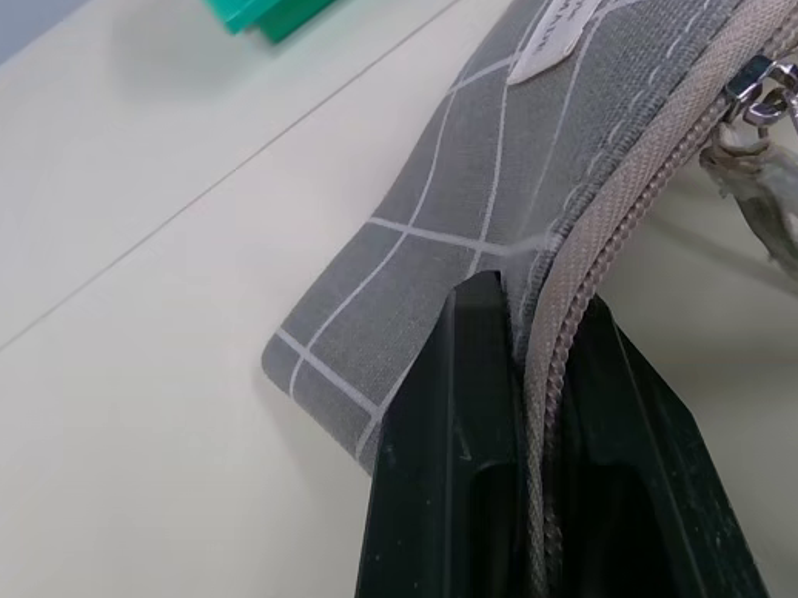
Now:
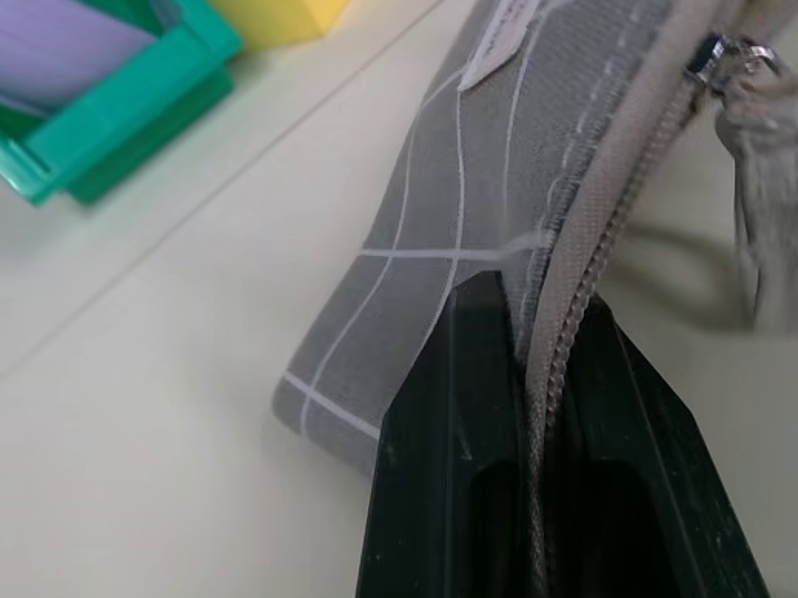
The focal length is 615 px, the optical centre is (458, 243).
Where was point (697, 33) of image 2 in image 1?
moved
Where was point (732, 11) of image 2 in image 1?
moved
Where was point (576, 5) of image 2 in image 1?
moved
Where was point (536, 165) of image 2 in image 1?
moved
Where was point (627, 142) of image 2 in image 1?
moved
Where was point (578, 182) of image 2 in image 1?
moved
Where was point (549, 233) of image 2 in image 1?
moved
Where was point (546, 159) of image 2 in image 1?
moved
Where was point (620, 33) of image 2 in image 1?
moved
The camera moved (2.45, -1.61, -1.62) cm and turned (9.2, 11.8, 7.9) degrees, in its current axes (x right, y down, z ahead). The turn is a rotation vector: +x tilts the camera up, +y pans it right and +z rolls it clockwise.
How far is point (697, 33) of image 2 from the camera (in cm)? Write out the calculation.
Same point in image 1: it moved, so can't triangulate
Depth ≈ 6.7 cm
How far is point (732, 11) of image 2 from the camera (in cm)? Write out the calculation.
Same point in image 1: it moved, so can't triangulate
Depth ≈ 6.8 cm
